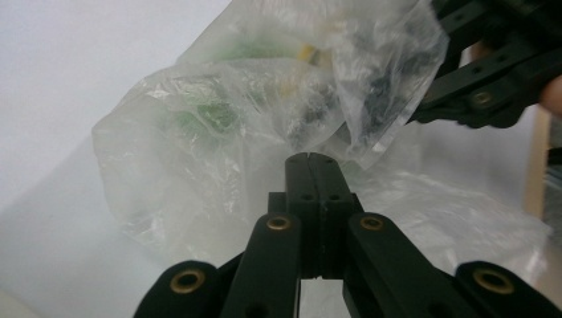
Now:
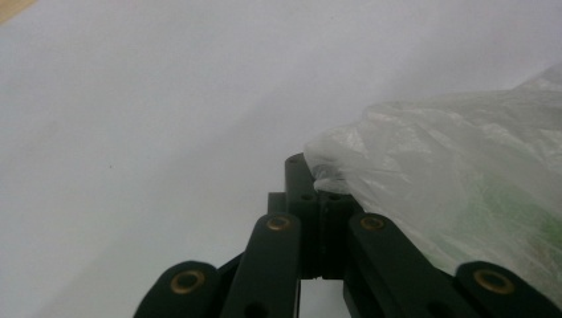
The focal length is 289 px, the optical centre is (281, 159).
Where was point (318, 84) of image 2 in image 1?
[96, 44]
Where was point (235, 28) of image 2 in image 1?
[35, 20]
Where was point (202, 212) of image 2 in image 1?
[2, 117]
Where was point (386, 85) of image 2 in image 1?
[143, 41]
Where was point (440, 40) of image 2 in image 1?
[179, 19]
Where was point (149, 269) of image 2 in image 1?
out of view
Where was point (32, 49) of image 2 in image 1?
out of view
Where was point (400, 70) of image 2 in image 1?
[153, 34]
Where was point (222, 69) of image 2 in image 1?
[24, 40]
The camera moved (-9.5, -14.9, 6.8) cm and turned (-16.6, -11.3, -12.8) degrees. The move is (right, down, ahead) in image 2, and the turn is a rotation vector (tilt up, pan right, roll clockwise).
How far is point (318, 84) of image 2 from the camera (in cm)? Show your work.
Match in image 1: (96, 44)
Lens distortion: small
Without the rotation = (96, 44) rotated by (16.6, 11.3, 12.8) degrees = (183, -88)
Parallax in y = -88 - 84 = -172 px
Pixels from centre = -88 - 159 = -247 px
Depth = (focal length * move down - pixels from centre * move ahead) / parallax = (289 * (-14.9) - (-247) * 6.8) / (-172) = (-4306.1 - (-1679.6)) / (-172) = -2626.5 / (-172) = 15.3 cm
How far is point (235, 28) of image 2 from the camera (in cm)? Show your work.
Match in image 1: (35, 20)
Lens distortion: small
Without the rotation = (35, 20) rotated by (16.6, 11.3, 12.8) degrees = (126, -126)
Parallax in y = -126 - 28 = -154 px
Pixels from centre = -126 - 159 = -285 px
Depth = (focal length * move down - pixels from centre * move ahead) / parallax = (289 * (-14.9) - (-285) * 6.8) / (-154) = (-4306.1 - (-1938)) / (-154) = -2368.1 / (-154) = 15.4 cm
